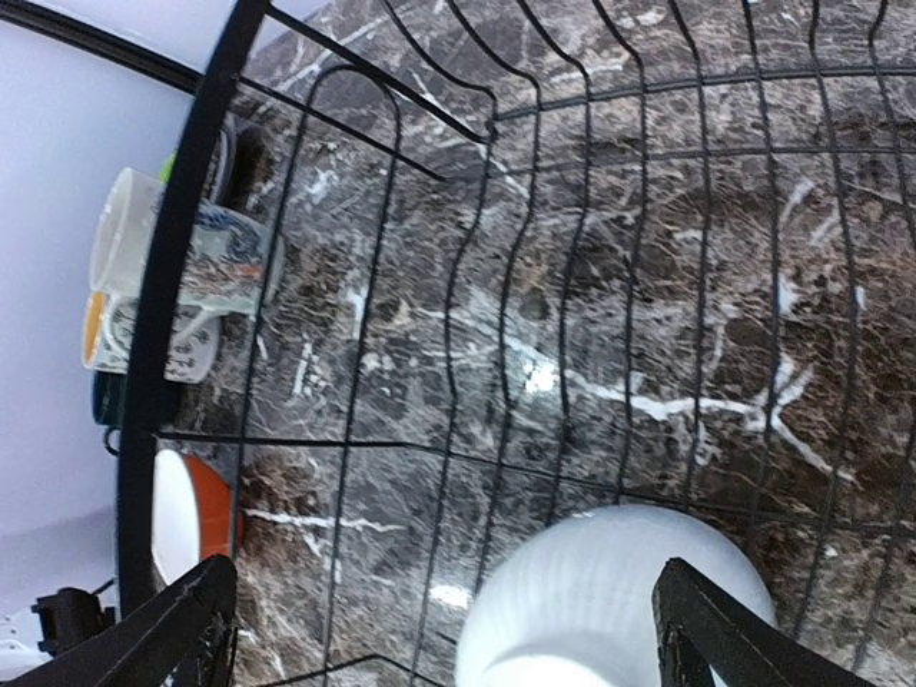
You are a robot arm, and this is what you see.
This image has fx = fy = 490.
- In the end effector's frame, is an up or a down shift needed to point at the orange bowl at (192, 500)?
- Down.
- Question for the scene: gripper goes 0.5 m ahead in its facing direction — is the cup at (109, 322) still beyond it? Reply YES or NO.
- NO.
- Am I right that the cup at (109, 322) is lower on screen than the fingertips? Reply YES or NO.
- NO.
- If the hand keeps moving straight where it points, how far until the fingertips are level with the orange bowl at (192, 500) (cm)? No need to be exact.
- 17 cm.
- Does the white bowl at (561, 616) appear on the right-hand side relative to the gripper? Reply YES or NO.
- YES.
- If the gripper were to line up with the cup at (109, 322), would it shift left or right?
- Left.
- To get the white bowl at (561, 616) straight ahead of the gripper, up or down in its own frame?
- Down.
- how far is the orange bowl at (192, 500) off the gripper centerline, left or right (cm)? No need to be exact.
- Left 18 cm.
